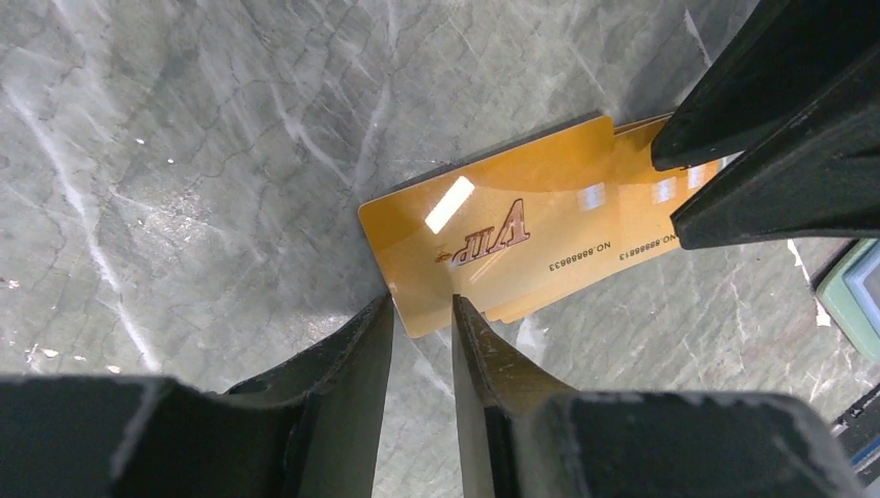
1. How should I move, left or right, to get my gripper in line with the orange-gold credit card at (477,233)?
Pretty sure it's right.
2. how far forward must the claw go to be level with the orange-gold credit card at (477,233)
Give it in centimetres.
About 1.7 cm, forward only.
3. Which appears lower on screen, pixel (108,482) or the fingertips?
In the 2D image, pixel (108,482) appears lower than the fingertips.
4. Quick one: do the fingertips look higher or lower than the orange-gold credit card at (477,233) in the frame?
The fingertips are lower in the frame.
